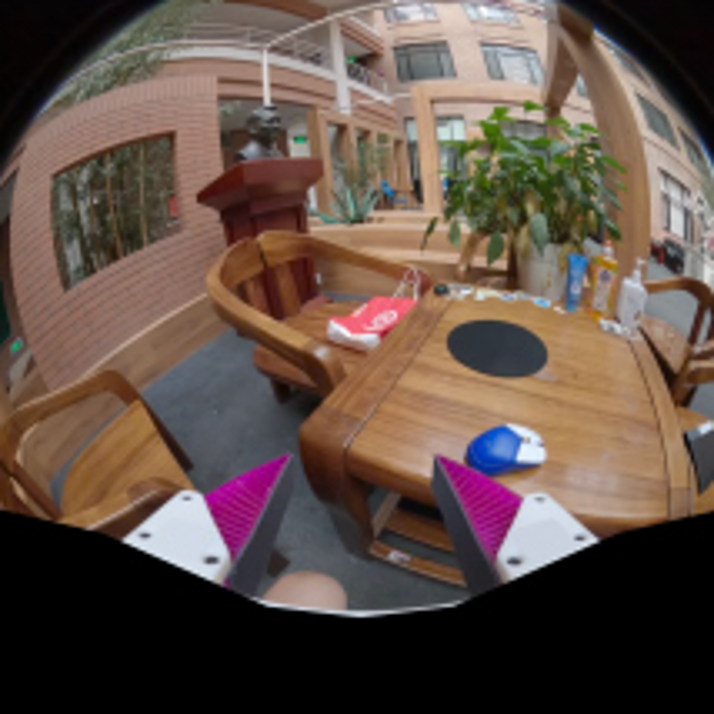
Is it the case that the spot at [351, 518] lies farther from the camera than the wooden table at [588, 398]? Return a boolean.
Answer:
true
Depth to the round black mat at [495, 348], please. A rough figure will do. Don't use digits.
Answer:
twenty-one inches
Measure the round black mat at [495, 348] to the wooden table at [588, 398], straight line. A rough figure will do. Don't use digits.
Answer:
nine inches
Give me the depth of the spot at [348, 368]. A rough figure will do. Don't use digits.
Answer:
thirty-two inches
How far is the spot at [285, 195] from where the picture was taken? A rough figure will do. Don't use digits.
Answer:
fifty-nine inches
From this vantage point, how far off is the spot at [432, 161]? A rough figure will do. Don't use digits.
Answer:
one hundred fifty inches
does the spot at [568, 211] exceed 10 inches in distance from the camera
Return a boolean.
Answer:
true
